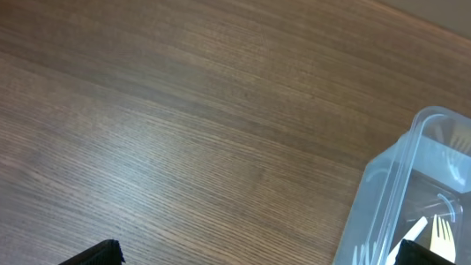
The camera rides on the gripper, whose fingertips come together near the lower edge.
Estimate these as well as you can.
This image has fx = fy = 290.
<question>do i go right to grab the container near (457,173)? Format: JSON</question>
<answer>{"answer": true}</answer>
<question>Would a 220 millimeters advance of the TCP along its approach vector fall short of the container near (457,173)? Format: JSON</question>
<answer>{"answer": false}</answer>
